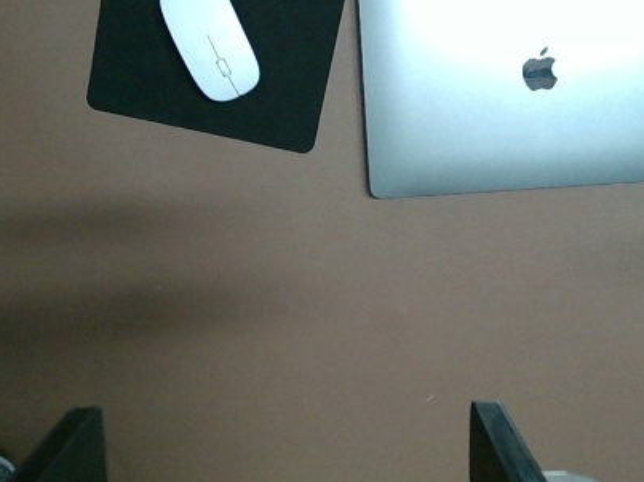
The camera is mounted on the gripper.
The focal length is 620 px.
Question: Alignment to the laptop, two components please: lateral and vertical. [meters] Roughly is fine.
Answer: right 0.18 m, then up 0.13 m

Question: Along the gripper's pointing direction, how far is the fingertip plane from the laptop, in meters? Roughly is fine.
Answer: 0.39 m

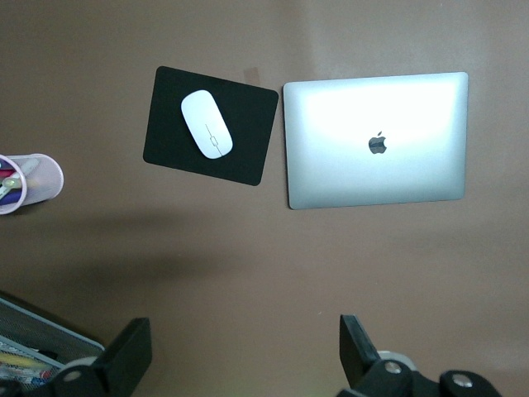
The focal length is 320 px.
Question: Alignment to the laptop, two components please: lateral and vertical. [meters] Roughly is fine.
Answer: right 0.19 m, then up 0.13 m

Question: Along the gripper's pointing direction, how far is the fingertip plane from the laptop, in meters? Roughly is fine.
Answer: 0.38 m

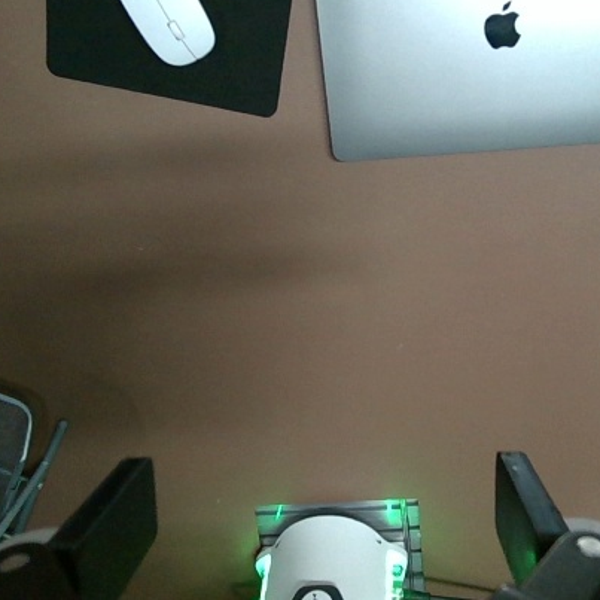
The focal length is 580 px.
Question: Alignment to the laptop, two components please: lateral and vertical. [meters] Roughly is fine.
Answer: right 0.12 m, then up 0.23 m

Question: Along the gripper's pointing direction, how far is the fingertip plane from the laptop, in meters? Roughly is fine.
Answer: 0.34 m

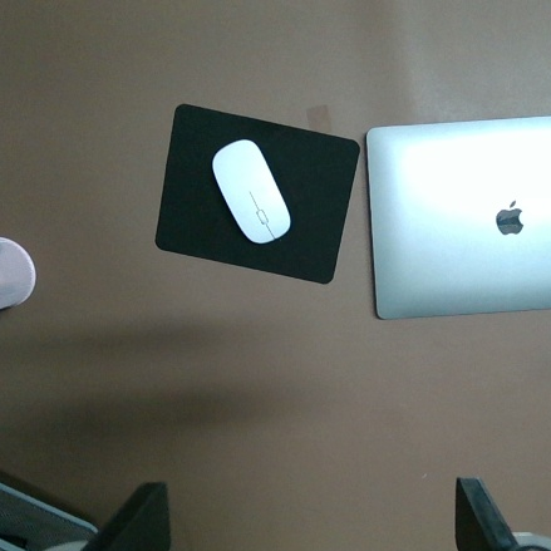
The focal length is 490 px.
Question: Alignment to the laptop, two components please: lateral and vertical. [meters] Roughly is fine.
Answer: right 0.18 m, then up 0.13 m

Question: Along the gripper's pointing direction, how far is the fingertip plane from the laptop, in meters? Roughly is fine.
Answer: 0.39 m

